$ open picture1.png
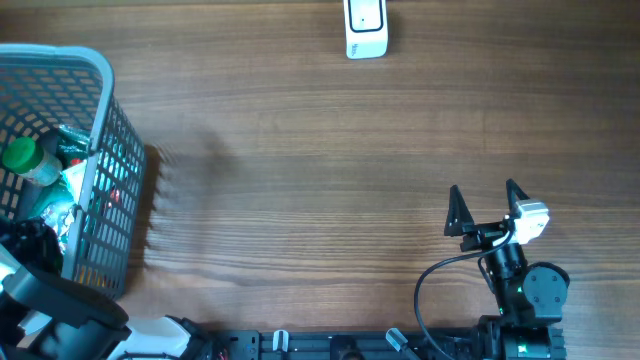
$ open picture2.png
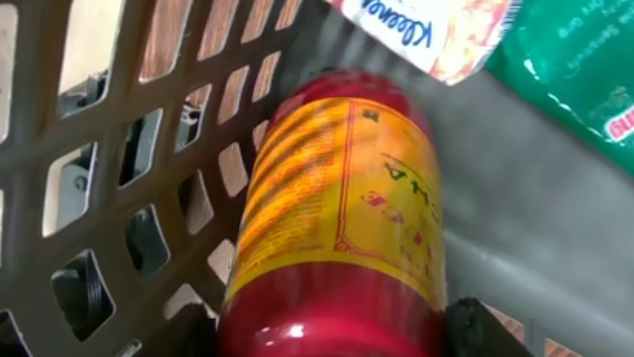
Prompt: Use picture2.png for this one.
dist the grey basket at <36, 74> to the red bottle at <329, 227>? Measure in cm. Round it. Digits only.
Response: 5

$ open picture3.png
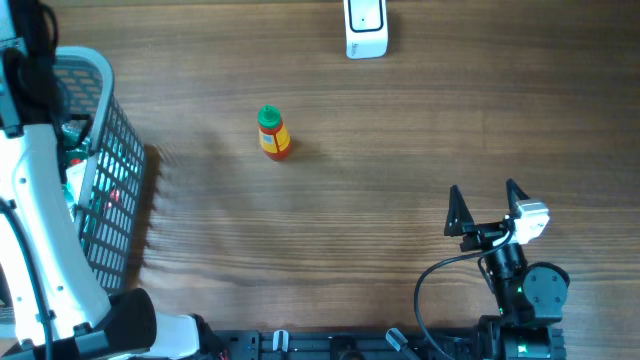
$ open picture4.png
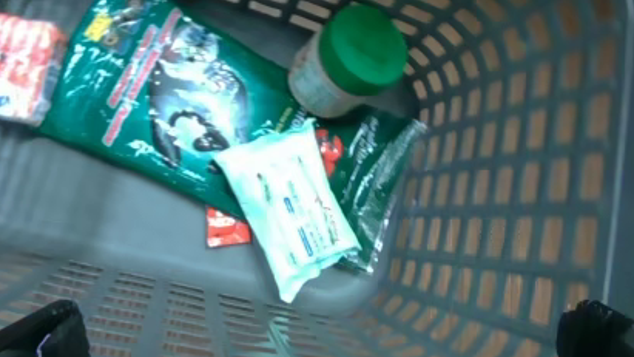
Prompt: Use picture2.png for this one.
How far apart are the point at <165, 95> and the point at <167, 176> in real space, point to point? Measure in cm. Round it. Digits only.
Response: 3

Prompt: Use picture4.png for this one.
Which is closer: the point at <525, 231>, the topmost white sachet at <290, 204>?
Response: point at <525, 231>

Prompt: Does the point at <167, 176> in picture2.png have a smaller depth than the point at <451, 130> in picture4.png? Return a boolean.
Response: true

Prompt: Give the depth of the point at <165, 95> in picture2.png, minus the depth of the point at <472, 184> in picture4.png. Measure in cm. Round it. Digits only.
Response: -23

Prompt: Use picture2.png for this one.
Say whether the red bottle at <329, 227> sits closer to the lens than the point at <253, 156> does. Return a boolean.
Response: true

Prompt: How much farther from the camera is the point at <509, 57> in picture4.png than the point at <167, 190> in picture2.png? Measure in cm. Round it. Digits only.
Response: 19

